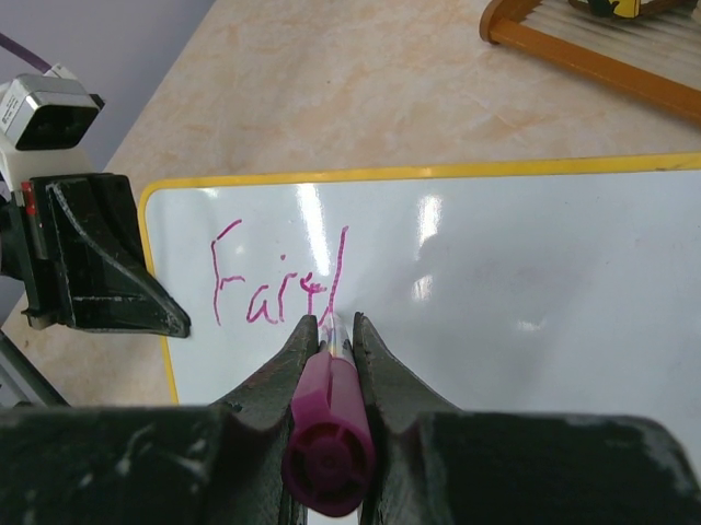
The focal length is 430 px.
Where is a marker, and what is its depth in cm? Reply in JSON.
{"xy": [330, 454], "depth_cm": 7.0}
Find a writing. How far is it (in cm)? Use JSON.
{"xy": [261, 311], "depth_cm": 24.7}
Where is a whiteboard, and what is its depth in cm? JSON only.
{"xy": [524, 292], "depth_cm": 17.6}
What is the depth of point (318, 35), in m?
0.554
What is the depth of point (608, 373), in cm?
16.8
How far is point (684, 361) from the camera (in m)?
0.155
